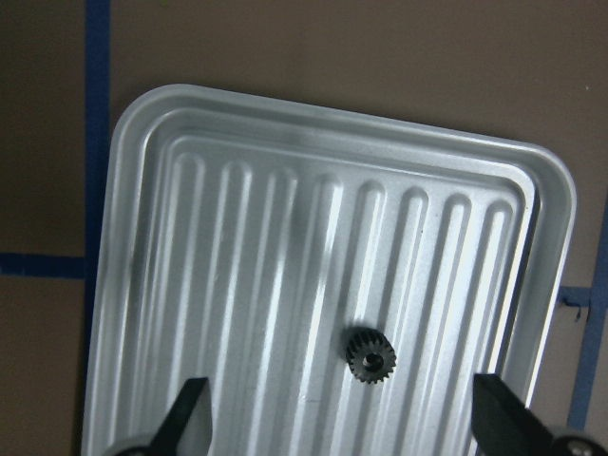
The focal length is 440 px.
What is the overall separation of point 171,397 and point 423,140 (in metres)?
0.163

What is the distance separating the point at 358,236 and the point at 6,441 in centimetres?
18.8

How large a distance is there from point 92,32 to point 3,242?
97 mm

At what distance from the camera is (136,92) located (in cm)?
18.4

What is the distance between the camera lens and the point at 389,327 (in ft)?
0.681

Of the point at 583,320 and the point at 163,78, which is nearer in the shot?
the point at 163,78

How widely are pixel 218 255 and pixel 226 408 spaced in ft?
0.241

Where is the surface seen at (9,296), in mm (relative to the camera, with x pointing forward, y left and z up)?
(192, 130, -30)

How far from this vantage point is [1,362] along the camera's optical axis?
0.644 feet

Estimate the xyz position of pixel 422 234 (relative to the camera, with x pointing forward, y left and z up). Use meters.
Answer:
(0.202, -0.053, -0.003)

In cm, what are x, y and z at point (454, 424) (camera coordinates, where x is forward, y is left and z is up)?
(21.8, -7.3, -9.7)

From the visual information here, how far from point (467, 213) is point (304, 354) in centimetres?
10.0

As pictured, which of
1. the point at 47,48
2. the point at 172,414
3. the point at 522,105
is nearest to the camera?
the point at 172,414

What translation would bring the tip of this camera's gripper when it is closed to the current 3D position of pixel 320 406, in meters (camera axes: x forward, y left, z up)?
(0.050, 0.005, -0.027)

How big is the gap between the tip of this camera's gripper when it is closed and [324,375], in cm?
5.0

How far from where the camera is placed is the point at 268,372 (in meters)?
0.206

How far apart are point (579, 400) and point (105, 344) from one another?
23.3cm

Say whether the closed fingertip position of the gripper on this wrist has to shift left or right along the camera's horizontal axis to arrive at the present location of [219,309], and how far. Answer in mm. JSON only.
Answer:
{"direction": "left", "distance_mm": 51}

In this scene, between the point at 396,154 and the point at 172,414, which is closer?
the point at 172,414

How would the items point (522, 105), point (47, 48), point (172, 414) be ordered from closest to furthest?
1. point (172, 414)
2. point (47, 48)
3. point (522, 105)

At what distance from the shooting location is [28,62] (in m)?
0.179

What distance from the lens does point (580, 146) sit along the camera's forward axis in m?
0.204

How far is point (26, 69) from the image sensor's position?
7.06 inches

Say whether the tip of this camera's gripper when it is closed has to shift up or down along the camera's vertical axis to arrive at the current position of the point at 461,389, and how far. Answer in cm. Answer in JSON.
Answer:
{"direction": "down", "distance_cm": 2.1}

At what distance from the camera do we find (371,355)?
19.9 cm

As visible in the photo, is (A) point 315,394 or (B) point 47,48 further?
(A) point 315,394

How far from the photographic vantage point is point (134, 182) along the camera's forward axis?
187mm
